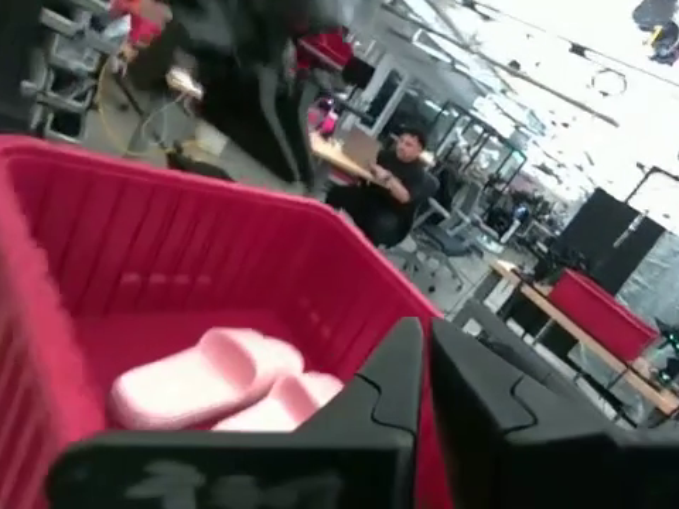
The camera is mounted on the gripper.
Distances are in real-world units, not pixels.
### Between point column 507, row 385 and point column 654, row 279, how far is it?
I'd say 4.924 m.

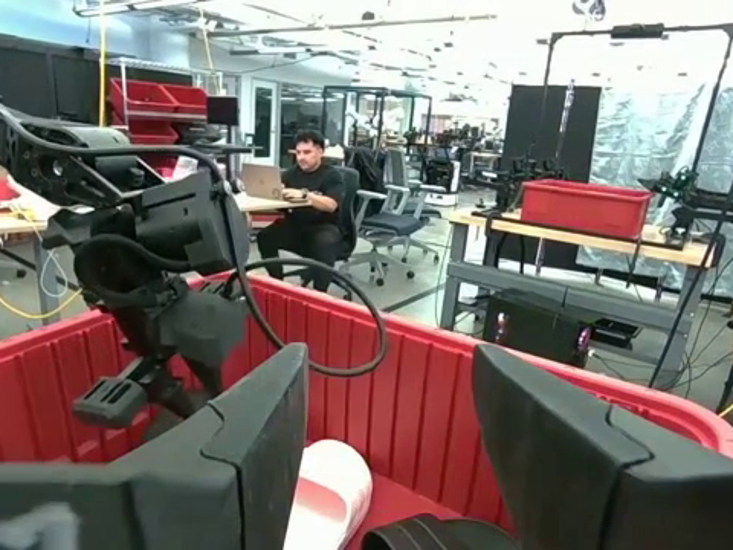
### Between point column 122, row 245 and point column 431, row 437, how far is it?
I'd say 0.363 m.

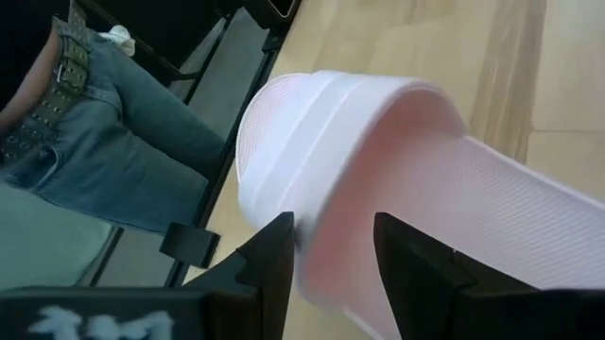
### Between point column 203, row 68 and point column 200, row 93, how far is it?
I'd say 0.242 m.

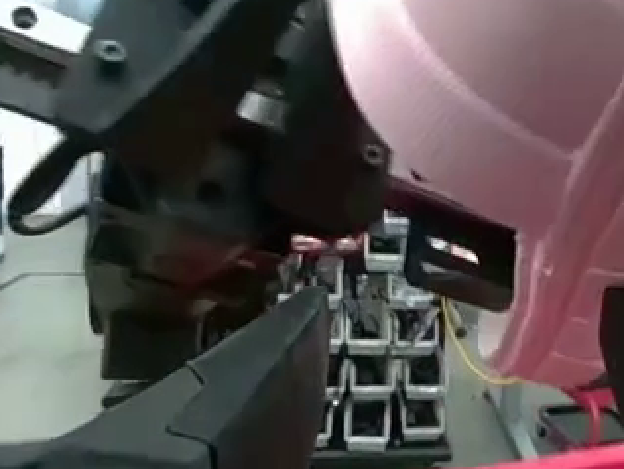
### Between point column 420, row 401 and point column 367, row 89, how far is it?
I'd say 2.238 m.

